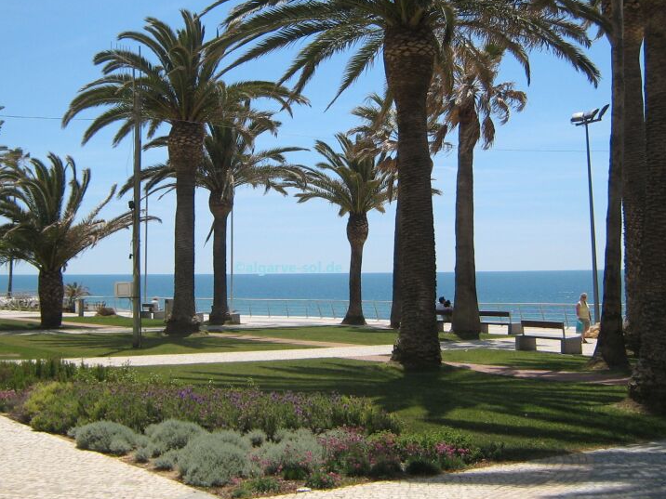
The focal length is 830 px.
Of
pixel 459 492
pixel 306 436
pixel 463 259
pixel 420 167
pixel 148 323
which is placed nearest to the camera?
pixel 459 492

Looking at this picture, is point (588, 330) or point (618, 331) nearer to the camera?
point (618, 331)

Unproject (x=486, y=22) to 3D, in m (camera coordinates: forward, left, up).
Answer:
(16.87, -3.19, 4.72)

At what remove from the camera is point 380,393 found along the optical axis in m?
12.2

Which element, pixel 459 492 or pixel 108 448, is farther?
pixel 108 448

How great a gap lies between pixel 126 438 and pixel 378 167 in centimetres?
2545

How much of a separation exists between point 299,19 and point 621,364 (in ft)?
29.9

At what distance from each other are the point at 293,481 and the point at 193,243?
1889 cm

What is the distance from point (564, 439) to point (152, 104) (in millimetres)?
18628

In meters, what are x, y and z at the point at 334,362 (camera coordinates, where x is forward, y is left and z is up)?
(17.21, -0.03, -2.31)

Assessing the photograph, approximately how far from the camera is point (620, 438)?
925 centimetres

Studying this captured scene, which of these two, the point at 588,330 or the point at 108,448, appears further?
the point at 588,330

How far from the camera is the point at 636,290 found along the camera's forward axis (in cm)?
1632

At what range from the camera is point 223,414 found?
9.58 metres

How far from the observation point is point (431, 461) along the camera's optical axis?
8046 mm

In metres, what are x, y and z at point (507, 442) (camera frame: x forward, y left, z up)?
(8.85, -1.83, -2.02)

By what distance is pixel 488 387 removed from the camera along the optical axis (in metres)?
13.1

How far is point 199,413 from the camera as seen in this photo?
9746 millimetres

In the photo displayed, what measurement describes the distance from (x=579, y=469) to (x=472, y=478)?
1051 millimetres

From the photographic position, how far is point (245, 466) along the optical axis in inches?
310

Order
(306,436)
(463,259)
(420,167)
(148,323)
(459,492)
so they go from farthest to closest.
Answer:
(148,323) > (463,259) > (420,167) > (306,436) > (459,492)

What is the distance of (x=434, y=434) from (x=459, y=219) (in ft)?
57.3

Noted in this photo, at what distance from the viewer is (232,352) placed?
1981 centimetres
